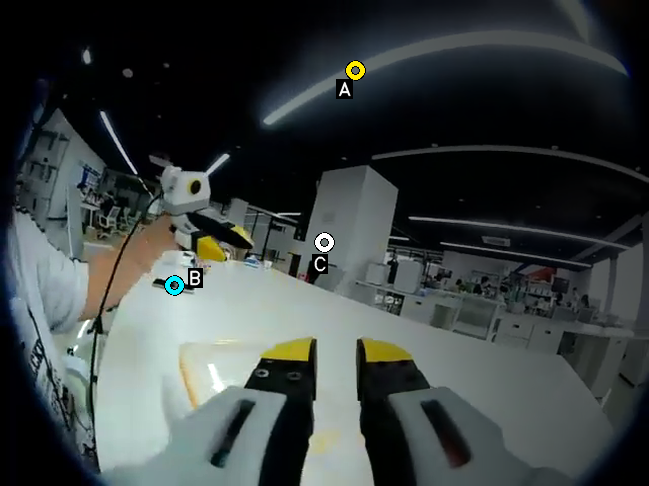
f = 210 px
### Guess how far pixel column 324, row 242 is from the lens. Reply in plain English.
11.6 feet.

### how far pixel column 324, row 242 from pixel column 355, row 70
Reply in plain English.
About 8.6 feet.

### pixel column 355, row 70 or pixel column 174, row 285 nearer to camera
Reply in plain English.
Should be pixel column 174, row 285.

